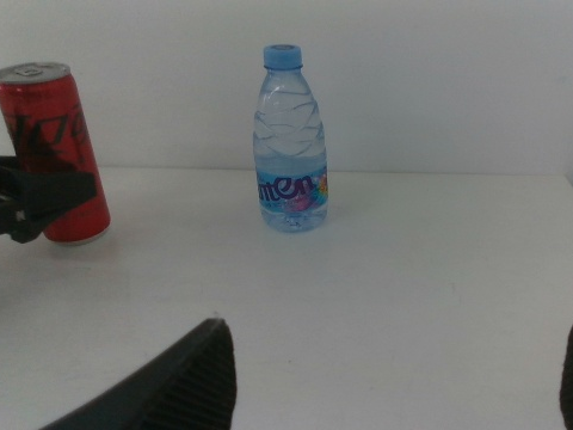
Q1. The blue cap: how far above or below the gripper axis, as the wrist camera sees it in millimetres? A rough figure will do. Use a full sentence.
A1. In the wrist view, the vertical jog that puts the tool tip in line with the blue cap is 43 millimeters up.

Q2. What's the approach distance from the fingertips to the red can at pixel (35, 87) in millimetres? A rough figure will do. Use a full sentence.
A2. Moving straight along its axis, the tool tip reaches the level of the red can after 321 millimeters.

Q3. Along the gripper's axis, how far is the bottle ahead of the jaws in millimetres? A rough figure will do. Use a full sentence.
A3. The axial distance from the jaws to the bottle is 371 millimeters.

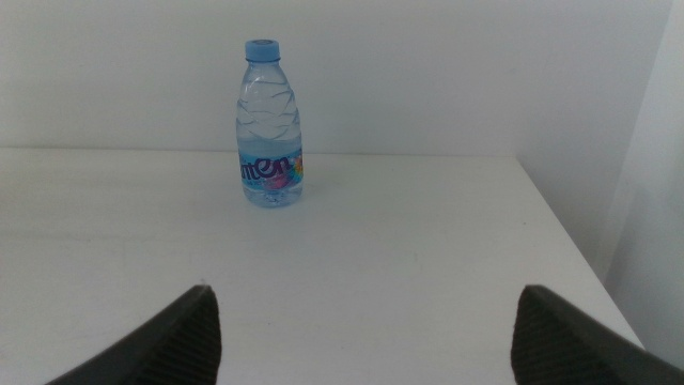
Q4. The blue cap: how far above or below the gripper axis, as the wrist camera sees it in millimetres? A rough figure will do. Use a full sentence.
A4. In the wrist view, the vertical jog that puts the tool tip in line with the blue cap is 43 millimeters up.

Q5. What's the approach distance from the fingertips to the bottle in millimetres? A rough figure will do. Use a full sentence.
A5. Moving straight along its axis, the tool tip reaches the level of the bottle after 371 millimeters.

Q6. Along the gripper's axis, how far is the blue cap ahead of the jaws in millimetres? A rough figure will do. Use a full sentence.
A6. The axial distance from the jaws to the blue cap is 377 millimeters.

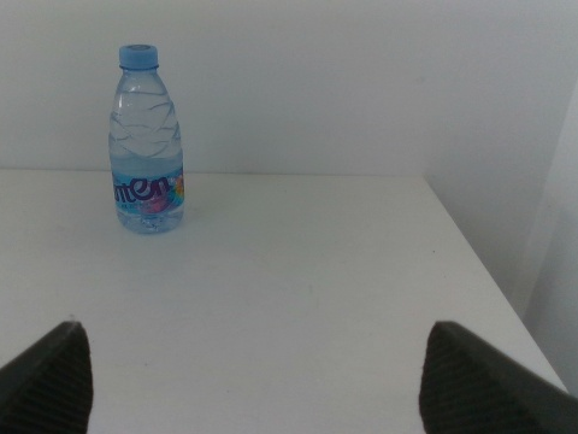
Q7. The blue cap: how far above or below the gripper axis, as the wrist camera sees it in millimetres? A rough figure will do. Use a full sentence.
A7. In the wrist view, the vertical jog that puts the tool tip in line with the blue cap is 44 millimeters up.

Q8. What's the approach distance from the fingertips to the bottle in millimetres? A rough figure will do. Use a full sentence.
A8. Moving straight along its axis, the tool tip reaches the level of the bottle after 371 millimeters.

Q9. Along the gripper's axis, how far is the blue cap ahead of the jaws in millimetres? A rough figure will do. Use a full sentence.
A9. The axial distance from the jaws to the blue cap is 377 millimeters.

